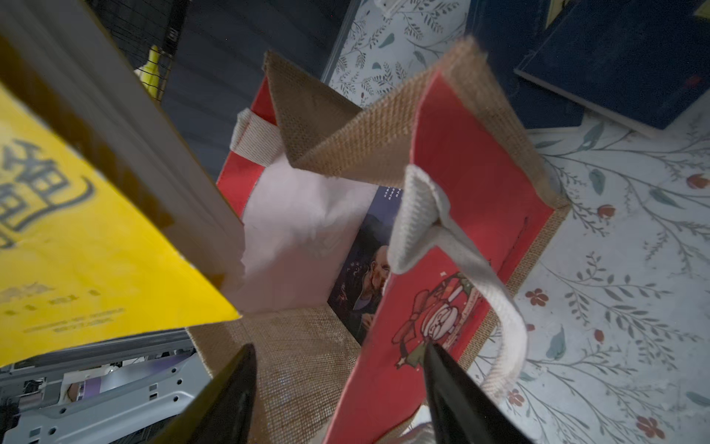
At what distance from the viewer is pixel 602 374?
215 millimetres

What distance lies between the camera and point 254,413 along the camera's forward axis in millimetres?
178

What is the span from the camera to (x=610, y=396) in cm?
21.0

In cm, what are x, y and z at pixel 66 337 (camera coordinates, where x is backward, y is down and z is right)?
(-9.3, 4.2, -10.4)

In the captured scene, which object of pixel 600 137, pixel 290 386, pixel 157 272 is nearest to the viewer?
pixel 157 272

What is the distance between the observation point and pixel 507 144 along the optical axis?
0.133 metres

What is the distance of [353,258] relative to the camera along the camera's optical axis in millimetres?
311

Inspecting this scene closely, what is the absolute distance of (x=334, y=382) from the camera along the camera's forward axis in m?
0.227

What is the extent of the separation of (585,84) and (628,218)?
120 mm

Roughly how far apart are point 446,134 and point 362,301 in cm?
22.7

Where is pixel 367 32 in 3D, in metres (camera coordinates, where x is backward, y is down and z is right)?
(-0.456, -0.318, 0.042)

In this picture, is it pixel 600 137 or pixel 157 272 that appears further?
pixel 600 137

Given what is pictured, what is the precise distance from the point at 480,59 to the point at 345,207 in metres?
0.211

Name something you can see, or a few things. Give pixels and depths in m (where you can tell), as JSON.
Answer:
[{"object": "canvas bag", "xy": [480, 199]}, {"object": "dark book", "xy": [369, 262], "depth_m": 0.292}]

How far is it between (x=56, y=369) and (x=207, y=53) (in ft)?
2.105

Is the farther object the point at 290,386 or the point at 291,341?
the point at 291,341

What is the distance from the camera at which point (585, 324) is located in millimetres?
225

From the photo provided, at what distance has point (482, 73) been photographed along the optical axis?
90mm
